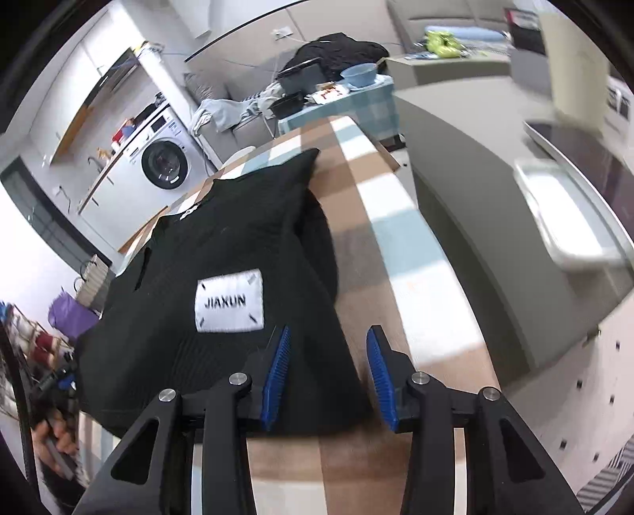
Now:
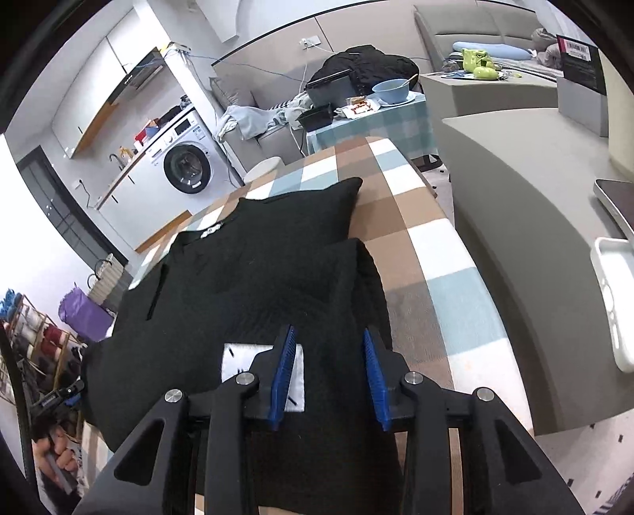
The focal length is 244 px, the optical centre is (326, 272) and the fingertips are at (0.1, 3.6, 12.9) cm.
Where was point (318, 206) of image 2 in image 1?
[281, 177]
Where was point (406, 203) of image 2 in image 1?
[358, 166]
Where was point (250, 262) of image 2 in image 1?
[222, 231]
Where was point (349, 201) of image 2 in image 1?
[307, 170]
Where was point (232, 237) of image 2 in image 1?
[206, 216]
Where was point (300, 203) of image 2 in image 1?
[266, 177]
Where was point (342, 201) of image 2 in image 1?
[302, 170]
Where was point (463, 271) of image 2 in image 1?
[406, 213]
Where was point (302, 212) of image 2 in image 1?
[267, 184]
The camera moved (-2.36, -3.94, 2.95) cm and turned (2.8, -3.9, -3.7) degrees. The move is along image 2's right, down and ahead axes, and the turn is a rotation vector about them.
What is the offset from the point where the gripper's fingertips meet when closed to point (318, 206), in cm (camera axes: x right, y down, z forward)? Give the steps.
Same point in image 1: (281, 177)
Lens distortion: too large to triangulate
Depth by eye ≈ 28.7 cm
Right of the camera ≈ -1.0 cm
Down from the camera ≈ -8.0 cm
From the fingertips = (right, down, depth) - fingertips = (-1.0, -8.0, 28.7) - (0.1, 3.6, 12.9) = (-1.1, -11.6, 15.8) cm
Between the fingers? no
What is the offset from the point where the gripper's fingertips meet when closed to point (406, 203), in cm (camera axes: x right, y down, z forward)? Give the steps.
Same point in image 1: (358, 166)
Lens distortion: too large to triangulate
Depth by eye ≈ 26.6 cm
Right of the camera ≈ 9.3 cm
Down from the camera ≈ -8.1 cm
From the fingertips = (right, down, depth) - fingertips = (9.3, -8.1, 26.6) - (0.1, 3.6, 12.9) = (9.2, -11.7, 13.7) cm
Between the fingers? no
